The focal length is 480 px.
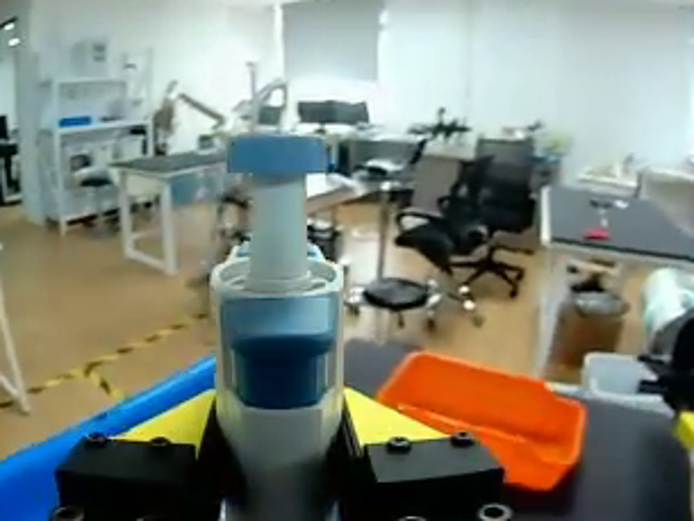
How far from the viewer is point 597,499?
21.61 inches

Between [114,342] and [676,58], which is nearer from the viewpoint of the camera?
[114,342]

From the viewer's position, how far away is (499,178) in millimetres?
3307

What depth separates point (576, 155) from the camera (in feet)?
15.216

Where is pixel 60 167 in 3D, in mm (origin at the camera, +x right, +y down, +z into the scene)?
(-2603, -823, 3802)

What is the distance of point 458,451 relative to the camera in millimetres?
92

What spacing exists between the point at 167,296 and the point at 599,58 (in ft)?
15.177

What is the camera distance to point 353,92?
18.873ft

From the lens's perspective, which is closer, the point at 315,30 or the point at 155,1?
the point at 155,1

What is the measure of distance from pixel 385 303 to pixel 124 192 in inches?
87.69

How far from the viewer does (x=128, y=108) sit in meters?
4.505

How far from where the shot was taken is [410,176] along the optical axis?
2.761m

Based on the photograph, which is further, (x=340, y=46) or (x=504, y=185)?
(x=340, y=46)

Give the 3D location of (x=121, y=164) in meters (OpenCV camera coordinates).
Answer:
(-1.627, -0.682, 3.192)

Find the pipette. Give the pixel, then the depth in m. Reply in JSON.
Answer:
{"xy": [276, 328], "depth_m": 0.092}

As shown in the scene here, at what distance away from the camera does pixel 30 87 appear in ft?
12.239

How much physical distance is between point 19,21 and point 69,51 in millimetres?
684

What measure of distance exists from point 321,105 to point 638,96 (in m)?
3.784
